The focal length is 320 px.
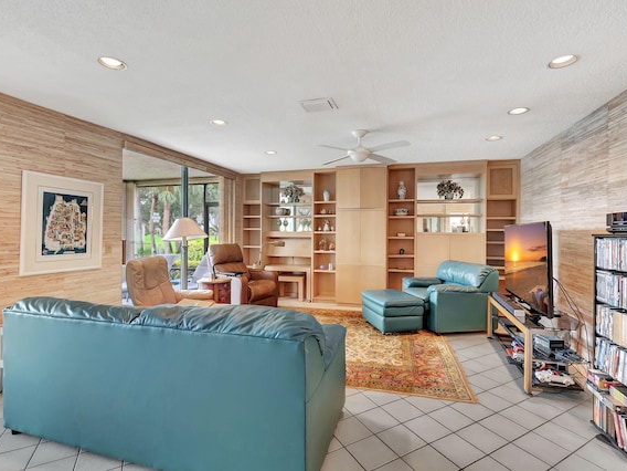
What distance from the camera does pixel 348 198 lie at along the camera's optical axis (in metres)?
5.54

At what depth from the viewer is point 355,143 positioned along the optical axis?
406 cm

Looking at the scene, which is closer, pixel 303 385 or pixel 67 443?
pixel 303 385

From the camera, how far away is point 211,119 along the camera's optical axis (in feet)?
10.9

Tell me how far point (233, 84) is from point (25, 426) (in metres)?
2.65

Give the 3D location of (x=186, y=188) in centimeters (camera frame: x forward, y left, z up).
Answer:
(534, 212, 79)

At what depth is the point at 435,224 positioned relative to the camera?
5.40 metres

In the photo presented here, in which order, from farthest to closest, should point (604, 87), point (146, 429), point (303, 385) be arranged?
point (604, 87) > point (146, 429) > point (303, 385)

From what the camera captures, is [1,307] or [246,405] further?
[1,307]

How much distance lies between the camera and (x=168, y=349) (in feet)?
5.24

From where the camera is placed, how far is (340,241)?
561cm

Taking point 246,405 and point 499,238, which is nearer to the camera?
point 246,405

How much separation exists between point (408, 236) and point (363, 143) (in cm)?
221

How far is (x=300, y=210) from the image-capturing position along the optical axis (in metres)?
6.41

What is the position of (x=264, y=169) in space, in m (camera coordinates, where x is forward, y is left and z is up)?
(6.00, 0.92, 1.24)

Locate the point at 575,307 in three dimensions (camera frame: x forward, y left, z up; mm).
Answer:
(3100, -2626, -721)

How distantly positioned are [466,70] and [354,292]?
3980 mm

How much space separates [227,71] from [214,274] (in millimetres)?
3212

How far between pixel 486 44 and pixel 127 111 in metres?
3.06

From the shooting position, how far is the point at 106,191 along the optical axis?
11.8 ft

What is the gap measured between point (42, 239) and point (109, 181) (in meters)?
0.93

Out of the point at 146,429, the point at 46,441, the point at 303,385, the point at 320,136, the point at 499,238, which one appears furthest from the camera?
the point at 499,238

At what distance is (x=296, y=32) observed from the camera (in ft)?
5.96
